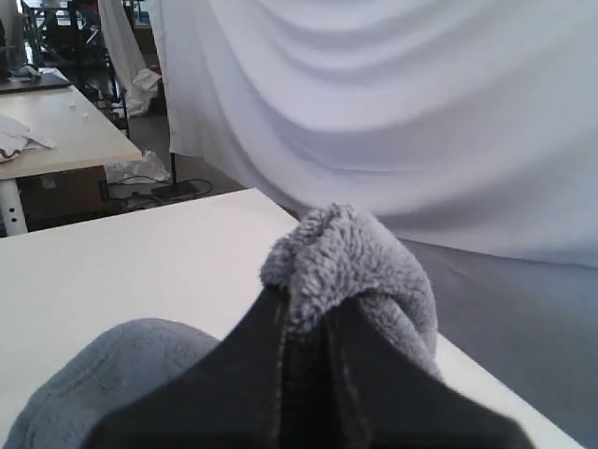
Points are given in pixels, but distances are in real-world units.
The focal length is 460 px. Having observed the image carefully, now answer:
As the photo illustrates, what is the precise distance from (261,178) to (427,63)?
104.1 cm

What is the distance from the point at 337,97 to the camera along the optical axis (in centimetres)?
148.2

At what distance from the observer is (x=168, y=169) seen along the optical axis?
365.0cm

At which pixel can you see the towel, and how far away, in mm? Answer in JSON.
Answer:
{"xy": [350, 258], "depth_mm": 104}

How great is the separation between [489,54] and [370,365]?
3.572ft

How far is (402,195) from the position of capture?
1.326 metres

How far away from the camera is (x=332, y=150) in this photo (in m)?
1.554

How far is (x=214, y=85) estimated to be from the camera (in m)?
2.246

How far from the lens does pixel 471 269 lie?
45.54 inches

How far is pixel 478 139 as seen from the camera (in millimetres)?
1078

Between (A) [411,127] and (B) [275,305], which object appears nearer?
(B) [275,305]

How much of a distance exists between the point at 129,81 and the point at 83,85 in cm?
96.6

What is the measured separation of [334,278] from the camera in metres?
0.100

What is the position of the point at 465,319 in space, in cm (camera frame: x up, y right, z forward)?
(-29.2, 43.3, 119.9)

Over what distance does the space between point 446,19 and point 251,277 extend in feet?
2.515

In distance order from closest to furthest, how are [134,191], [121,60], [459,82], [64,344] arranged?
[64,344], [459,82], [134,191], [121,60]

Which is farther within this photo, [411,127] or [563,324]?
[411,127]

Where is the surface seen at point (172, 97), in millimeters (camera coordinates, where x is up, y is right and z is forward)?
(719, -832, 3055)
